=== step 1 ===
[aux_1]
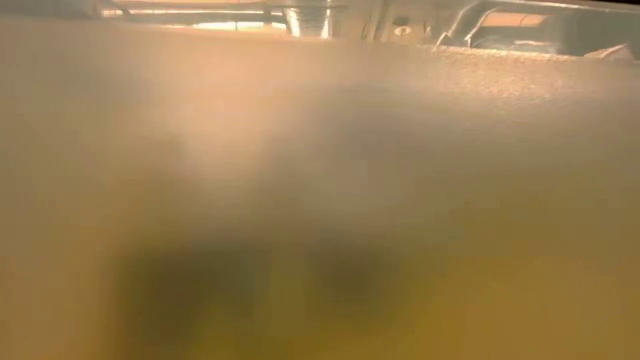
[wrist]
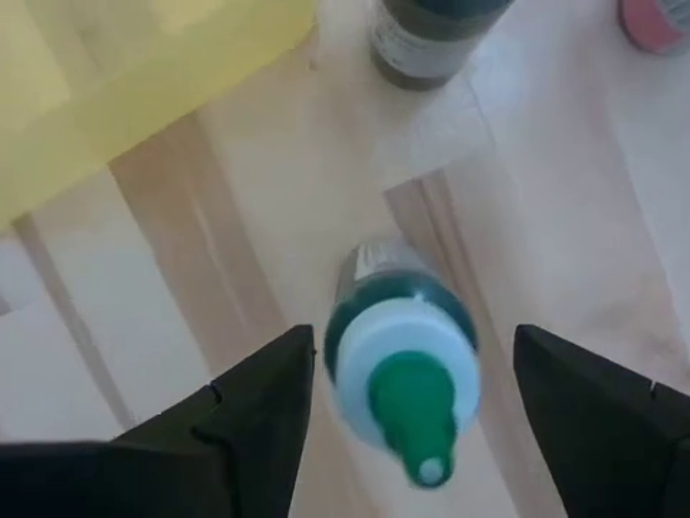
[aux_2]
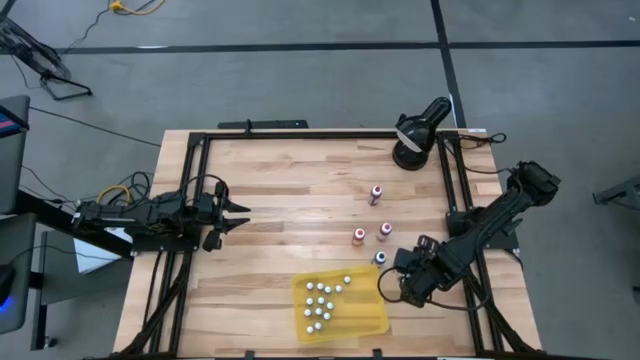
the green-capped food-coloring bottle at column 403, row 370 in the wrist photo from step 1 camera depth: 0.08 m.
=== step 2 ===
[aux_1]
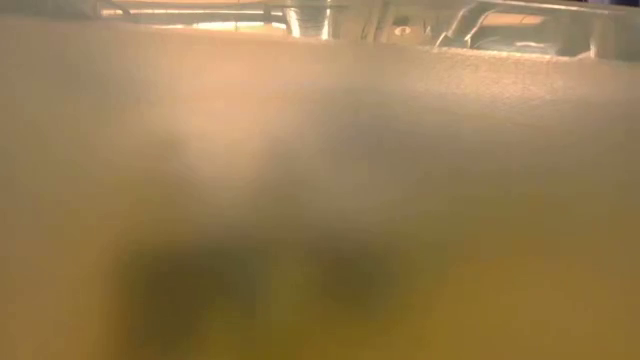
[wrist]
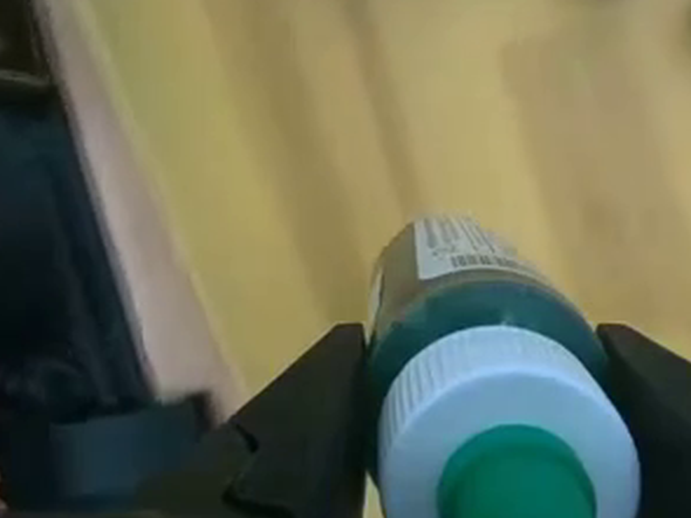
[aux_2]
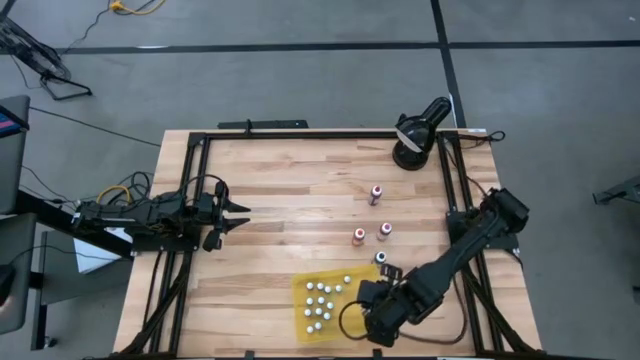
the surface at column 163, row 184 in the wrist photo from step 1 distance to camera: 0.18 m.
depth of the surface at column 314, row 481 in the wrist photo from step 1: 0.19 m.
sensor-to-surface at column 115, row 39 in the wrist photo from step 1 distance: 0.17 m.
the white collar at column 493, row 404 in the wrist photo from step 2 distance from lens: 0.08 m.
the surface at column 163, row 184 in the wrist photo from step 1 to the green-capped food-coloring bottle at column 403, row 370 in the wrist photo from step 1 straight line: 0.13 m.
